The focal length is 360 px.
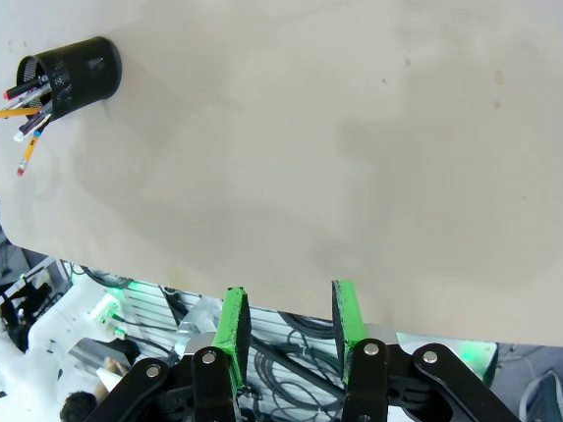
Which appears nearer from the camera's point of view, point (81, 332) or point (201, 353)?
point (201, 353)

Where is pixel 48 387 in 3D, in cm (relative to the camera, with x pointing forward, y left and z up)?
(57.5, 49.9, -36.8)

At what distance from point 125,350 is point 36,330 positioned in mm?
277

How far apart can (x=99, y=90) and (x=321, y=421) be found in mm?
847

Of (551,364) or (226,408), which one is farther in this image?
(551,364)

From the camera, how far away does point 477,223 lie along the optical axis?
29.9 centimetres

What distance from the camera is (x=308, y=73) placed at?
296 millimetres

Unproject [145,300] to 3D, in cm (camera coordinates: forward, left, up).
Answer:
(77.8, 32.0, -20.9)

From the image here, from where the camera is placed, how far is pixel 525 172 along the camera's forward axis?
260 mm

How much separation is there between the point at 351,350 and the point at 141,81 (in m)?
0.36

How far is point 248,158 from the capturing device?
0.36 meters

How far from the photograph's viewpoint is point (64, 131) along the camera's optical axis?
0.44 meters

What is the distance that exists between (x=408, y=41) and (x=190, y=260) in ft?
1.19

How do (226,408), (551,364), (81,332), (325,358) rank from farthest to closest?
(551,364) → (81,332) → (325,358) → (226,408)

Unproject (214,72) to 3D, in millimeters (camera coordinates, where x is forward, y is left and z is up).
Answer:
(326, 65, 136)

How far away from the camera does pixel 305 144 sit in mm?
328

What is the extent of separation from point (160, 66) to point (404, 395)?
36.5 centimetres

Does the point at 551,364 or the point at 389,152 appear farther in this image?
the point at 551,364

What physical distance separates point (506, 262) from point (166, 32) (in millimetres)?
414

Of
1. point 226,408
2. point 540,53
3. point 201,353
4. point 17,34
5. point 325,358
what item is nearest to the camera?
point 226,408

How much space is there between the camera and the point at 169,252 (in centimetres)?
46.5

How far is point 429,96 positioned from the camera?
267mm

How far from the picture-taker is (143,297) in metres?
0.78
